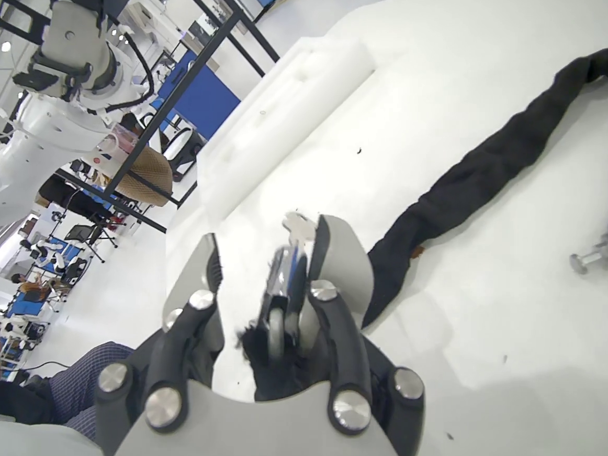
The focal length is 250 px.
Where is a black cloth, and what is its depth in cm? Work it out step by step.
Location: (483, 171)
Edges: (461, 160), (495, 195)
Apparent span = √((495 − 461)² + (195 − 160)²) = 49 px
Physical span ≈ 3.1 cm
Distance from the camera = focal length × physical span ÷ apparent span = 250 × 3.1 ÷ 49 = 15.8 cm
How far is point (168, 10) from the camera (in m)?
3.76
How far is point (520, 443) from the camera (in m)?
0.09
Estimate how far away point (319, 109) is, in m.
0.32
